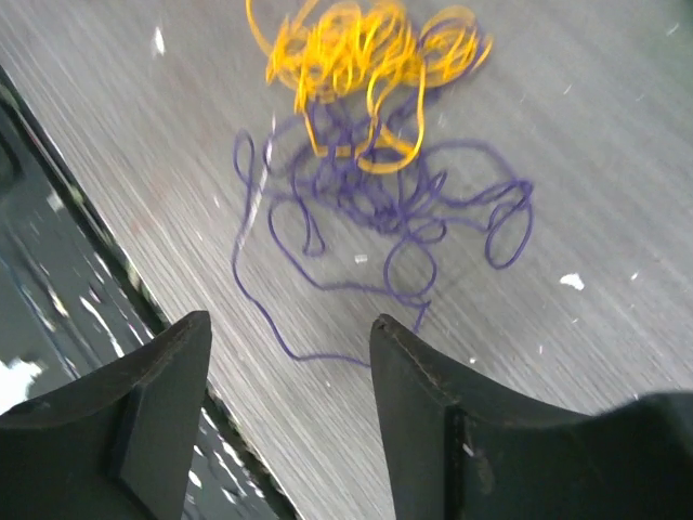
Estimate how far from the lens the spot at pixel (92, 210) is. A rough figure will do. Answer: 294 mm
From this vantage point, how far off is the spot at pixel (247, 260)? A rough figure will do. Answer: 273 mm
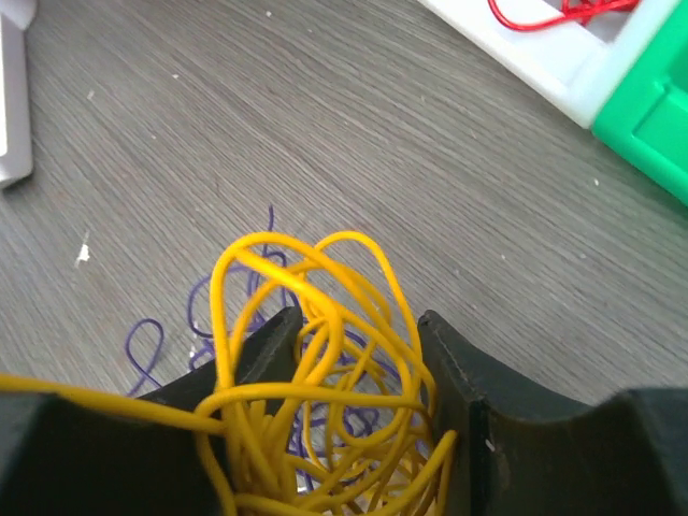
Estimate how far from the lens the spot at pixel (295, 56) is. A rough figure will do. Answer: 283 mm
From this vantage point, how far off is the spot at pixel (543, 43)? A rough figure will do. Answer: 187 mm
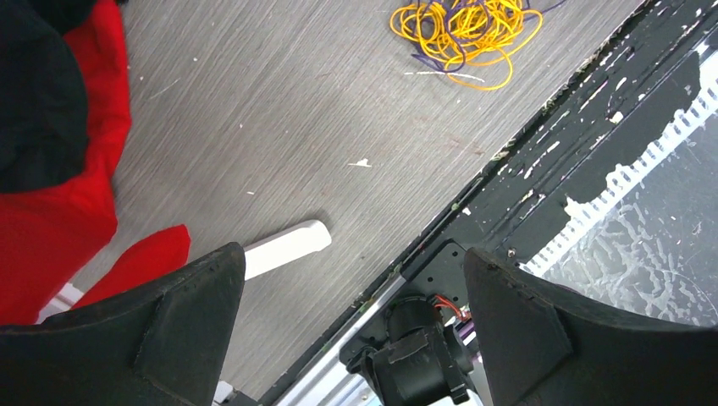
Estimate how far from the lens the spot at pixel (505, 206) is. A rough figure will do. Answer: 398 mm
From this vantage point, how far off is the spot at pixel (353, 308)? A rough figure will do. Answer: 432 mm
